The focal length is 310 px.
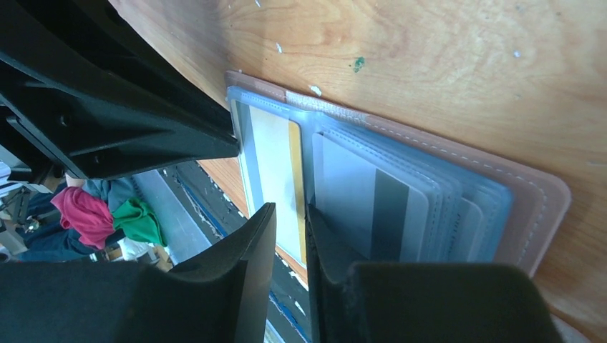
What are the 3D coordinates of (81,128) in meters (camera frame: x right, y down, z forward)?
(-0.104, -0.020, 0.144)

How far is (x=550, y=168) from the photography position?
0.071m

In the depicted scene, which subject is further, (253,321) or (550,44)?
(253,321)

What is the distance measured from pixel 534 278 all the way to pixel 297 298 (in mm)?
176

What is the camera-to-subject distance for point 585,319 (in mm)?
78

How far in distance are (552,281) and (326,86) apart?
0.092m

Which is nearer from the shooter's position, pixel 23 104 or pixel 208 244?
pixel 23 104

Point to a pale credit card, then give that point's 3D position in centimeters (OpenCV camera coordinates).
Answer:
(275, 165), at (-1.2, -0.2, 15.4)

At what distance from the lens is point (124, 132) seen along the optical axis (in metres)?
0.149

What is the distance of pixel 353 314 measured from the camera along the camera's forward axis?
0.127 feet

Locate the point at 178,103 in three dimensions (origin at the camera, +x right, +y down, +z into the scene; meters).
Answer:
(-0.065, -0.035, 0.163)

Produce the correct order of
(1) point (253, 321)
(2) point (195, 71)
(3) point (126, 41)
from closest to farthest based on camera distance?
(1) point (253, 321) → (3) point (126, 41) → (2) point (195, 71)

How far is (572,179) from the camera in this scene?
69 millimetres

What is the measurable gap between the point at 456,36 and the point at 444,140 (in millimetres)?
28

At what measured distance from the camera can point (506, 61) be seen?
7.0 cm

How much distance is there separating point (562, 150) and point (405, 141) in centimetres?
3.9

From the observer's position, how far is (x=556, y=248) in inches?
3.03

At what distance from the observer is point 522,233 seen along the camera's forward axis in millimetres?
81
